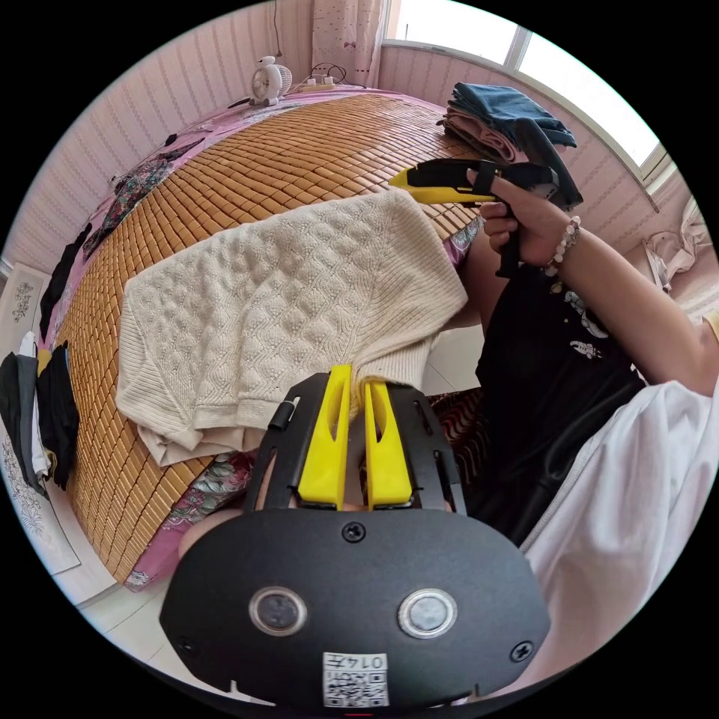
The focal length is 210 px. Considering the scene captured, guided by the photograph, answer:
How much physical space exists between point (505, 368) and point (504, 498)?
0.176 meters

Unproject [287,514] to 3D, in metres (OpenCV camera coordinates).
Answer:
(-0.021, 0.041, 0.048)

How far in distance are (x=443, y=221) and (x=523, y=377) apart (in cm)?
32.0

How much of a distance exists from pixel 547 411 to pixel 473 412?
0.185 meters

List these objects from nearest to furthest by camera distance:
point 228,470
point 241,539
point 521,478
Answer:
point 241,539 < point 521,478 < point 228,470

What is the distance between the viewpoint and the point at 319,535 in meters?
0.044

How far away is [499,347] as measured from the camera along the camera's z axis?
27.6cm

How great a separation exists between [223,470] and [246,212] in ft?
1.545

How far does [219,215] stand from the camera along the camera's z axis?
1.048ft

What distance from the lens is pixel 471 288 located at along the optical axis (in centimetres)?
39.0

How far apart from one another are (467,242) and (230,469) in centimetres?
60.4

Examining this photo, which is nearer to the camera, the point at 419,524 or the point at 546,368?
the point at 419,524

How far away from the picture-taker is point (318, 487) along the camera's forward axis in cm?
6.3

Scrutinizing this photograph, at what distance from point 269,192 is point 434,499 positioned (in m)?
0.534

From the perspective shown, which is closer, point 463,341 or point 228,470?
point 228,470

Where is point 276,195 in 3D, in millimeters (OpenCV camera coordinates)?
(-176, -350, 325)

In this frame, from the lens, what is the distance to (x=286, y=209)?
32.1 centimetres

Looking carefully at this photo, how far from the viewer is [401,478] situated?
0.217 feet

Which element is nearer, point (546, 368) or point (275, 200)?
point (546, 368)

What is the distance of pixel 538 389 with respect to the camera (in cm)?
20.6

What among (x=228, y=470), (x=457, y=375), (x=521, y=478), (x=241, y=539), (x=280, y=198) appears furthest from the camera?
(x=457, y=375)

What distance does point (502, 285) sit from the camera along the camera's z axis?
28.5 cm

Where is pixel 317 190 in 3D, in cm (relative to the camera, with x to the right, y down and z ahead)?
(-8.9, -34.7, 32.6)
